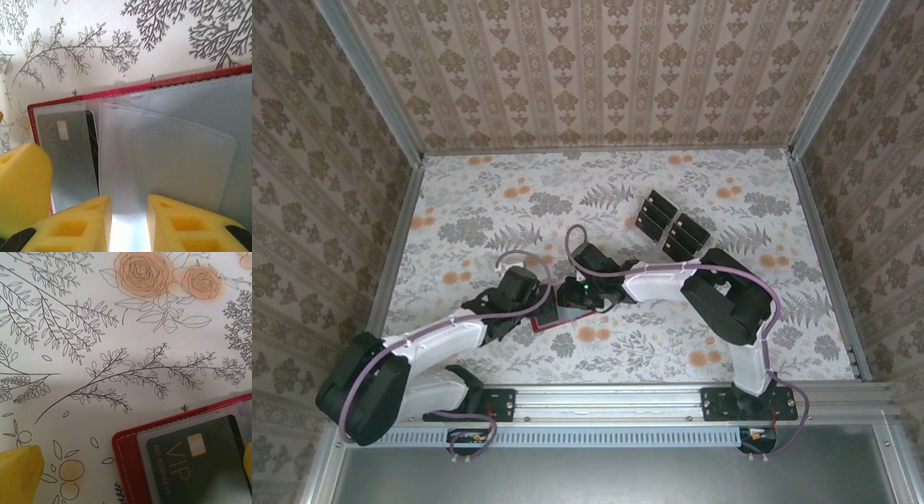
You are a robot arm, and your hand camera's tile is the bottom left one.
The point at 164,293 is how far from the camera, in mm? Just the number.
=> 134
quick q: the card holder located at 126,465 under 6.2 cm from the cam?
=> no
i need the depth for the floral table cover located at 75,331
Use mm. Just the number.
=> 124
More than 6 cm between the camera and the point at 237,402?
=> yes
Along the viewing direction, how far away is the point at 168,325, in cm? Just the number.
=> 13.0
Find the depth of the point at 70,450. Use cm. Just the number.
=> 11.2
